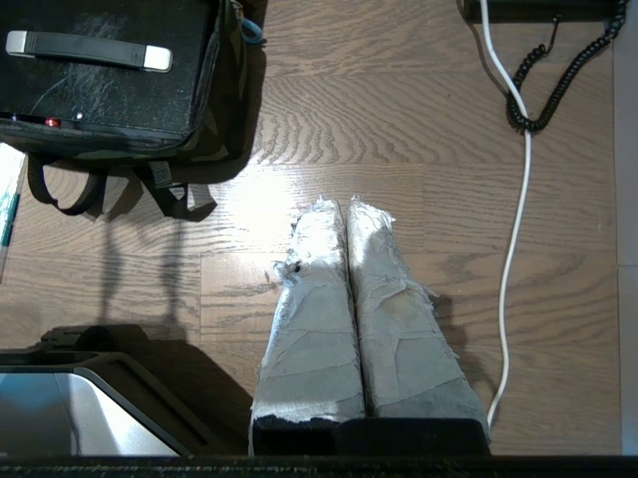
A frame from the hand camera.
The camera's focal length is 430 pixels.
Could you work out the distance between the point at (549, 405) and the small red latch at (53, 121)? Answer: 767 mm
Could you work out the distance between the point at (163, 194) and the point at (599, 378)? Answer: 699 mm
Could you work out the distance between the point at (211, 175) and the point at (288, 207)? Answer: 126 mm
